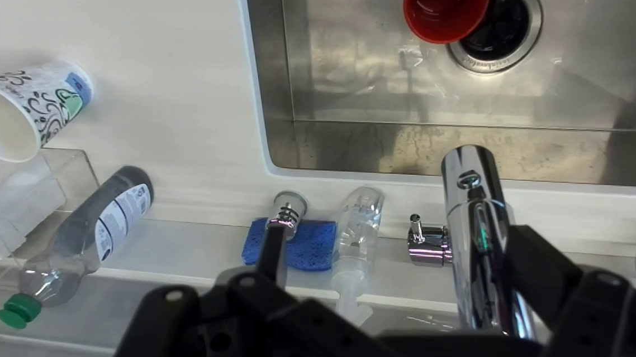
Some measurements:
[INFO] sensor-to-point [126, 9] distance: 0.439 m
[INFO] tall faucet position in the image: [471, 219]
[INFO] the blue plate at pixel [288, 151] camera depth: Blue plate not visible
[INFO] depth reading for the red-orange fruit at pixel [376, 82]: No red-orange fruit in this image
